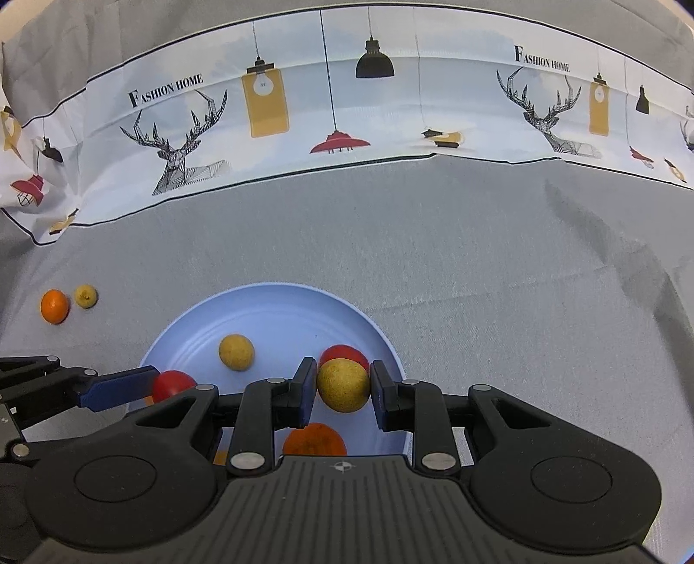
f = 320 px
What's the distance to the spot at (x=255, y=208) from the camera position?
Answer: 34.8 cm
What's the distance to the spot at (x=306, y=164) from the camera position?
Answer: 39.1 cm
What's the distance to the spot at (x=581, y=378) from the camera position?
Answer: 20.2 cm
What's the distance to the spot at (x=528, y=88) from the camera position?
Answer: 40.8 cm
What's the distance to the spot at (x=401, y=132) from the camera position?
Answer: 42.8 cm
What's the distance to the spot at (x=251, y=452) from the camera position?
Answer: 6.0 cm
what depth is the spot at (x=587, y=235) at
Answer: 28.4 cm
